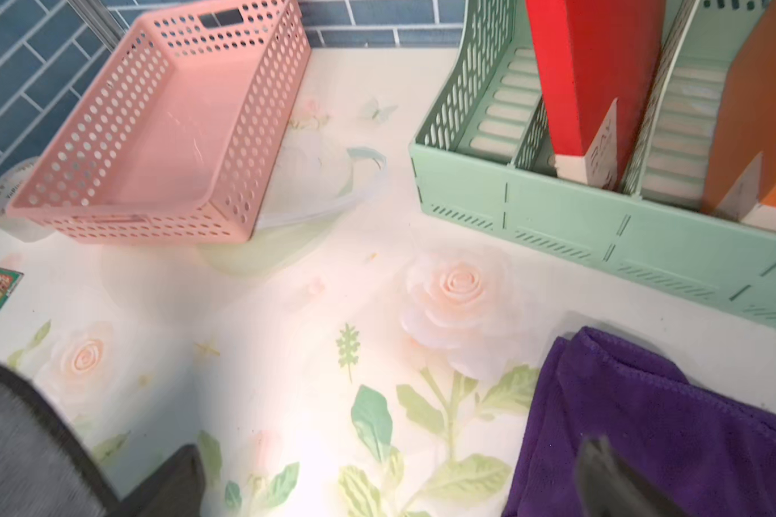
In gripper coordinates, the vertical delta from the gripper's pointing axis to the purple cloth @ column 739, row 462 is 13.2 cm down.
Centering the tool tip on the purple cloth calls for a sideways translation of 22.0 cm right.
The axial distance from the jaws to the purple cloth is 9.0 cm.
